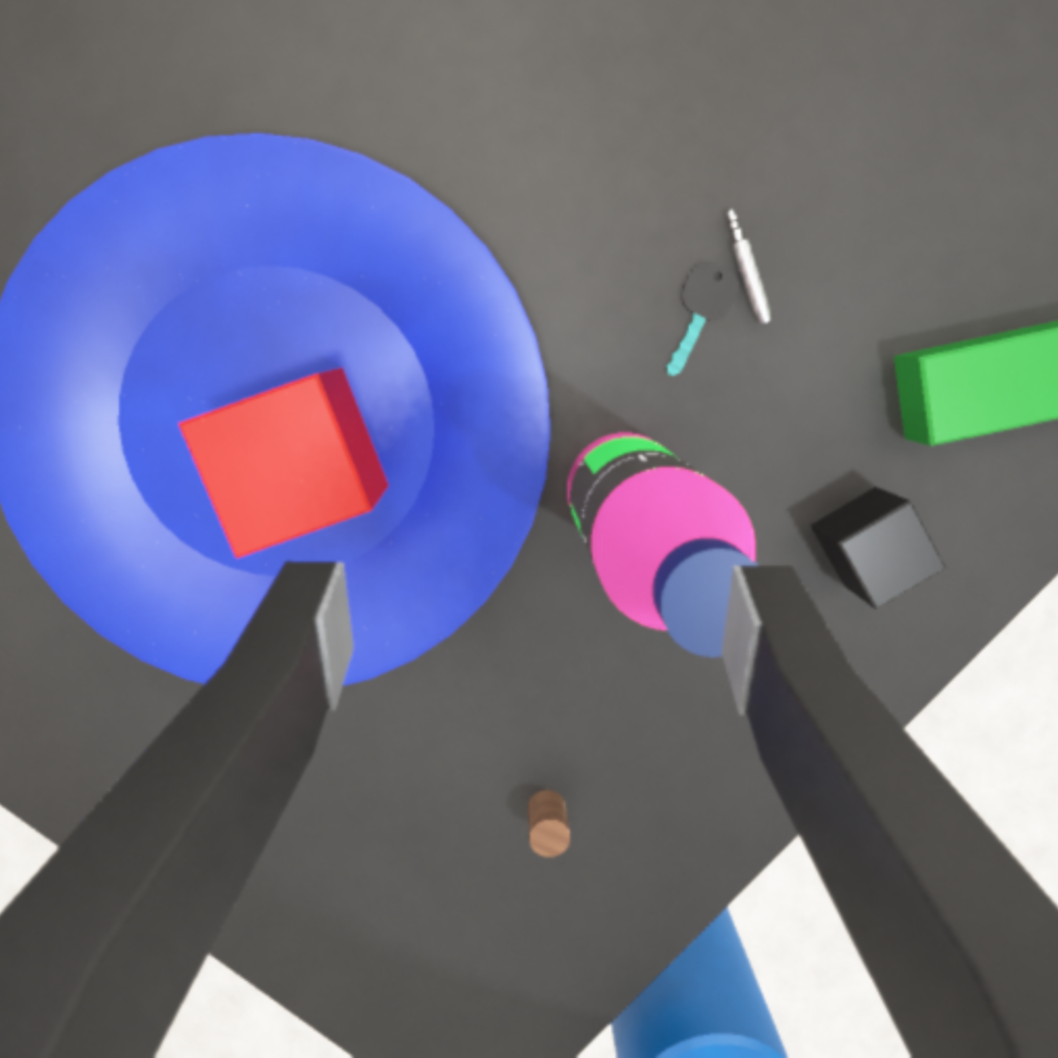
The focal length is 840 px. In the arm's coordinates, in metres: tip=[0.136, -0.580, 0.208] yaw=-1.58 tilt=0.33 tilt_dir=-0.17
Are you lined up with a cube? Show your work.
Cube: at (286, 462)
Spot straight below the gripper: (513, 449)
Error right in the picture ≈ -0.087 m
Error up in the picture ≈ 0.001 m
Picture right, in the arm's axes = (cos(yaw), sin(yaw)) = (cos(-1.58), sin(-1.58)) = (-0.009, -1.000)
Picture up, in the arm's axes = (-sin(yaw), cos(yaw)) = (1.000, -0.009)
Move = error right × picture right + error up × picture up = -0.087 × (-0.009, -1.000) + 0.001 × (1.000, -0.009) = (0.002, 0.087) m
Goal = tip + move = (0.136, -0.580) + (0.002, 0.087) = (0.138, -0.493) m
Length of the move = √(0.002² + 0.087²) = 0.087 m
Lined up (within 0.02 m)? 0.087 ≥ 0.02, so no
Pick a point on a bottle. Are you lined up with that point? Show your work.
Bottle: at (660, 537)
Spot straight below the gripper: (513, 449)
Error right in the picture ≈ 0.041 m
Error up in the picture ≈ -0.009 m
Picture right, in the arm's axes = (cos(yaw), sin(yaw)) = (cos(-1.58), sin(-1.58)) = (-0.009, -1.000)
Picture up, in the arm's axes = (-sin(yaw), cos(yaw)) = (1.000, -0.009)
Move = error right × picture right + error up × picture up = 0.041 × (-0.009, -1.000) + (-0.009) × (1.000, -0.009) = (-0.009, -0.041) m
Goal = tip + move = (0.136, -0.580) + (-0.009, -0.041) = (0.127, -0.621) m
Length of the move = √((-0.009)² + (-0.041)²) = 0.042 m
Lined up (within 0.02 m)? 0.042 ≥ 0.02, so no
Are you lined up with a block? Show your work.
Block: at (1008, 378)
Spot straight below the gripper: (513, 449)
Error right in the picture ≈ 0.212 m
Error up in the picture ≈ 0.032 m
Picture right, in the arm's axes = (cos(yaw), sin(yaw)) = (cos(-1.58), sin(-1.58)) = (-0.009, -1.000)
Picture up, in the arm's axes = (-sin(yaw), cos(yaw)) = (1.000, -0.009)
Move = error right × picture right + error up × picture up = 0.212 × (-0.009, -1.000) + 0.032 × (1.000, -0.009) = (0.030, -0.212) m
Goal = tip + move = (0.136, -0.580) + (0.030, -0.212) = (0.166, -0.792) m
Length of the move = √(0.030² + (-0.212)²) = 0.214 m
Lined up (within 0.02 m)? 0.214 ≥ 0.02, so no
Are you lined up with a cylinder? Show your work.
Cylinder: at (547, 823)
Spot straight below the gripper: (513, 449)
Error right in the picture ≈ 0.016 m
Error up in the picture ≈ -0.172 m
Picture right, in the arm's axes = (cos(yaw), sin(yaw)) = (cos(-1.58), sin(-1.58)) = (-0.009, -1.000)
Picture up, in the arm's axes = (-sin(yaw), cos(yaw)) = (1.000, -0.009)
Move = error right × picture right + error up × picture up = 0.016 × (-0.009, -1.000) + (-0.172) × (1.000, -0.009) = (-0.172, -0.014) m
Goal = tip + move = (0.136, -0.580) + (-0.172, -0.014) = (-0.036, -0.594) m
Length of the move = √((-0.172)² + (-0.014)²) = 0.173 m
Lined up (within 0.02 m)? 0.173 ≥ 0.02, so no
